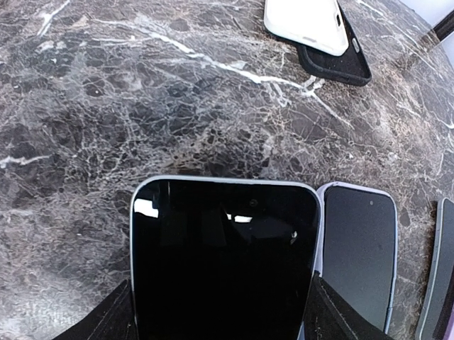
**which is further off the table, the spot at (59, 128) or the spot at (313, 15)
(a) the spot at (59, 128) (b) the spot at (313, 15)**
b

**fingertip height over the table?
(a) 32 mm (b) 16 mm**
a

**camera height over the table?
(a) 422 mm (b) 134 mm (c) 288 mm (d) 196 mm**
b

